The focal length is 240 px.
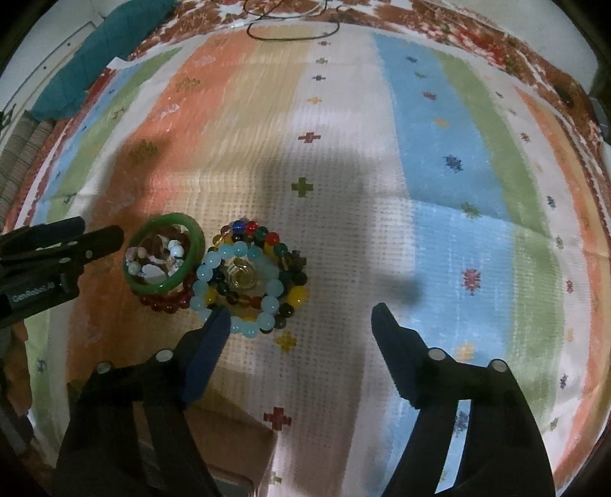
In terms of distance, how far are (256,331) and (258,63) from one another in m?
0.333

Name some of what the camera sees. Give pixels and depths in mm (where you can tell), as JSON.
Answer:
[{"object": "striped cloth", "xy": [382, 172], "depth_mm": 180}, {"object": "green bangle", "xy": [164, 254]}, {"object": "pale blue bead bracelet", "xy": [239, 288]}]

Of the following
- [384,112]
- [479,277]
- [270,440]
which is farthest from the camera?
[384,112]

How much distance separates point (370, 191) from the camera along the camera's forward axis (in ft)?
0.566

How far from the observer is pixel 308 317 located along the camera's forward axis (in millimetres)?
152

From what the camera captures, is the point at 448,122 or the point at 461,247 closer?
the point at 461,247

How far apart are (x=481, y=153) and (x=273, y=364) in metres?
0.290

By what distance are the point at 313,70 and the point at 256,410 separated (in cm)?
36.0

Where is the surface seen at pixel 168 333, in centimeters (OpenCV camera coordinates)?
(-10.6, 6.4, 15.2)

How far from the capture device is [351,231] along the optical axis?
0.165 meters

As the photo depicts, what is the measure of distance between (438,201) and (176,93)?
34.7cm

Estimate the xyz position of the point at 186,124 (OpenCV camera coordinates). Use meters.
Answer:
(-0.134, -0.143, 0.215)

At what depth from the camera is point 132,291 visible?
157mm

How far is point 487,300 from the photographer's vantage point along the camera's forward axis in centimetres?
14.6

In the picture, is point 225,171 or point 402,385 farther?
point 225,171

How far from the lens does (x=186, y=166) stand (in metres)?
0.194

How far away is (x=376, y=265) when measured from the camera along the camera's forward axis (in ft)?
0.517

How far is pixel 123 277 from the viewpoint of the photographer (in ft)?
0.536
